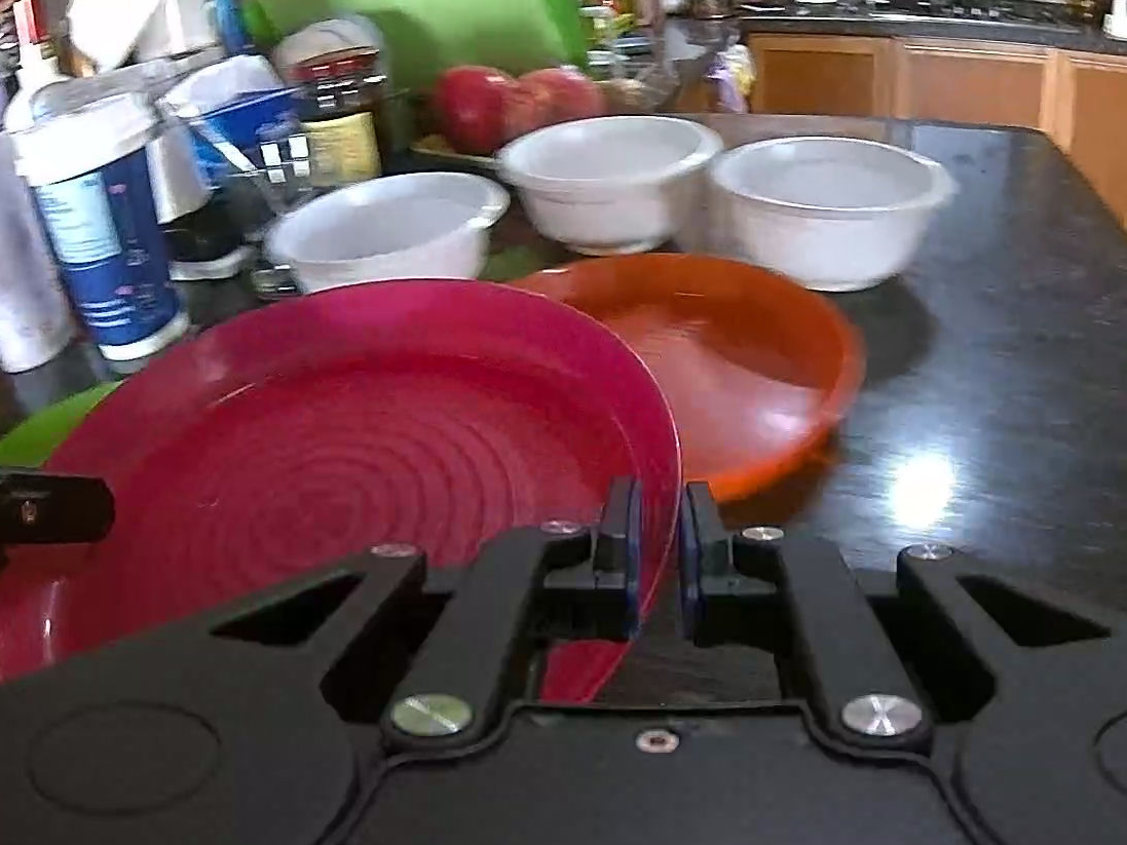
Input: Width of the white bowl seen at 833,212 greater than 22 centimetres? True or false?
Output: False.
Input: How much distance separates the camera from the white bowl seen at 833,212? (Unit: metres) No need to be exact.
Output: Roughly 0.37 metres.
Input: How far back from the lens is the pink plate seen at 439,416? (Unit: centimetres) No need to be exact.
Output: Roughly 20 centimetres.
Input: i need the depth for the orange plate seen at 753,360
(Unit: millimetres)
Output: Roughly 358 millimetres.
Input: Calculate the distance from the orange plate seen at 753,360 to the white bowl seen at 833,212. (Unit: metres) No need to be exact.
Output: Roughly 0.08 metres.
